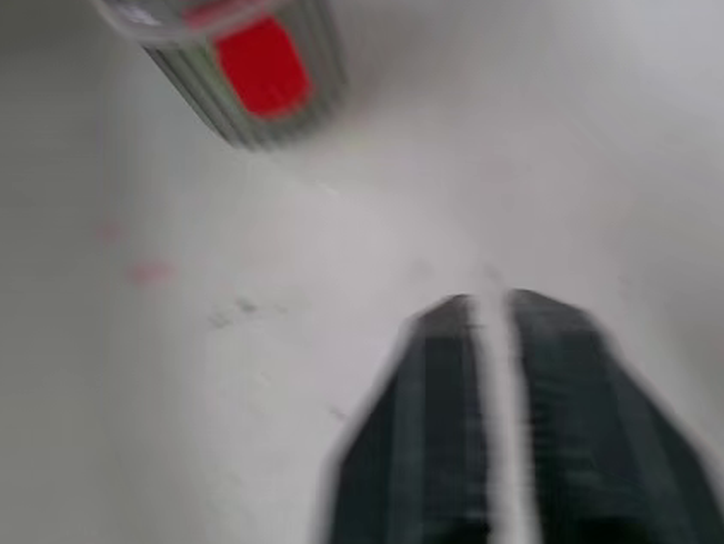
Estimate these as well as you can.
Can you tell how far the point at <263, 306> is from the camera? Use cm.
18.3 cm
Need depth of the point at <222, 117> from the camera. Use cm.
17.9 cm
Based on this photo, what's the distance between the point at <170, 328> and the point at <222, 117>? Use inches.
2.3 in
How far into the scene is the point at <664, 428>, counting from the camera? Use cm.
6.7 cm
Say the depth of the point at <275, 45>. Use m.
0.165 m
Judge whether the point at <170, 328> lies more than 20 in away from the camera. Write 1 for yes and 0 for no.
0
